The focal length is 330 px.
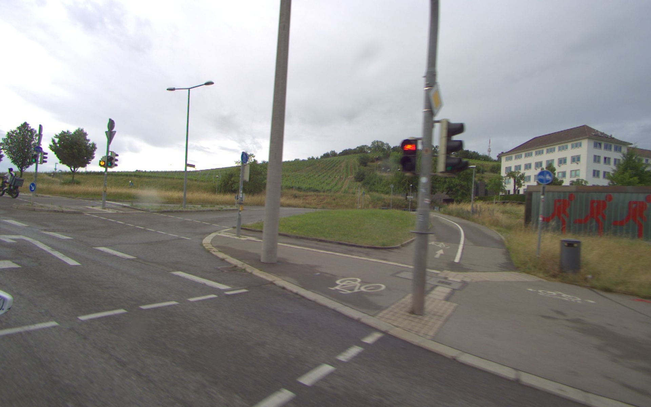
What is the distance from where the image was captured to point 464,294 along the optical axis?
691 cm

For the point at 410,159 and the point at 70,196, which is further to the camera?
the point at 70,196

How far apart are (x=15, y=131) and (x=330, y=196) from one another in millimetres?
40710

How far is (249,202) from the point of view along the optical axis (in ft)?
126

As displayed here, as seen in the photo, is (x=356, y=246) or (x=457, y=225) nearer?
(x=356, y=246)

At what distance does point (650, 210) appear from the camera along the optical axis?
18.1 metres

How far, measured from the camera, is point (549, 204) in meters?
20.5

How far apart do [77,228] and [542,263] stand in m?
14.9

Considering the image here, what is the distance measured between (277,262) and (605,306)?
736cm

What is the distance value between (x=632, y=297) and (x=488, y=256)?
4009mm

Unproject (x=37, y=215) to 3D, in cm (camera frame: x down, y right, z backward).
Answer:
(11, -1186, -1371)

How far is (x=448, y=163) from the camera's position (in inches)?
209

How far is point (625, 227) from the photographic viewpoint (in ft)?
61.2

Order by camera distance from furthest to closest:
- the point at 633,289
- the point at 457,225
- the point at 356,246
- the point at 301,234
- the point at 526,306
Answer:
the point at 457,225 > the point at 301,234 > the point at 356,246 > the point at 633,289 > the point at 526,306

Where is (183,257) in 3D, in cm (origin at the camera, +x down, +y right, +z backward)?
(108, -358, -833)

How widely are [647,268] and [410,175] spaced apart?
32.2 feet

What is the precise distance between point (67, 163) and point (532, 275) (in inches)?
1527

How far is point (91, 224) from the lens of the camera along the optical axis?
494 inches

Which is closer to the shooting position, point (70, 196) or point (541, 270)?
point (541, 270)

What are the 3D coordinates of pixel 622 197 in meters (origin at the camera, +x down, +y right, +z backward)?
(-0.82, 16.62, -18.85)

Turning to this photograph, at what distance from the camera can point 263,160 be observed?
42649mm

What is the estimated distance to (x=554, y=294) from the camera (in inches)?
303

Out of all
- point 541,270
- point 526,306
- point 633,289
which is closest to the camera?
point 526,306
